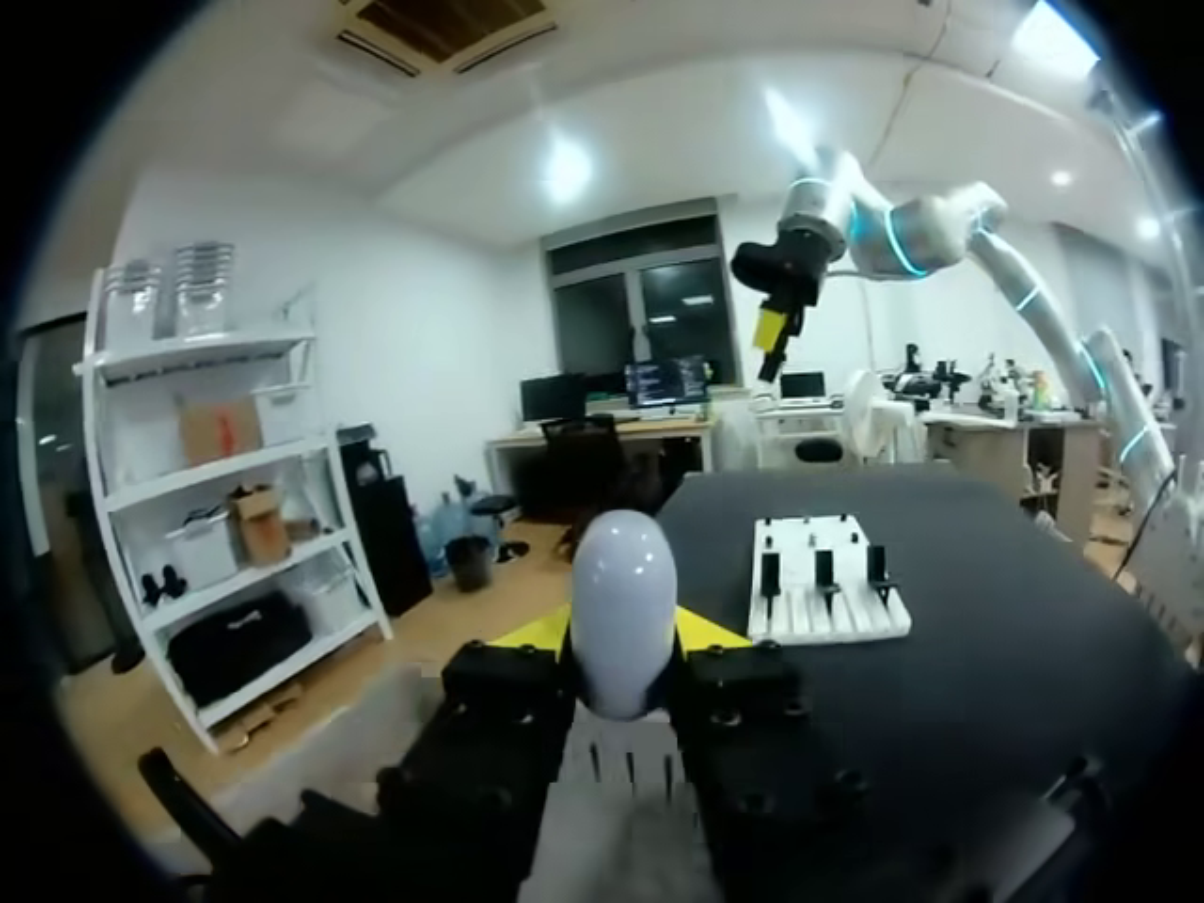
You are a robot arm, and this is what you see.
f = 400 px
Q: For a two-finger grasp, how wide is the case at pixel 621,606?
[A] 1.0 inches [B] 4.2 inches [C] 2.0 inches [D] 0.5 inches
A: [A] 1.0 inches
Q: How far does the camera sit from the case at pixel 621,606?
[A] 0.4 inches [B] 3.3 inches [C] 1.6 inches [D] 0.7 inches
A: [B] 3.3 inches
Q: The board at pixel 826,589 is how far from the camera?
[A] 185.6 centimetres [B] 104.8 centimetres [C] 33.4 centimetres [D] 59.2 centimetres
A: [C] 33.4 centimetres
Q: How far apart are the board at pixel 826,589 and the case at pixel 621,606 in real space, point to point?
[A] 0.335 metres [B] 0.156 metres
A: [A] 0.335 metres
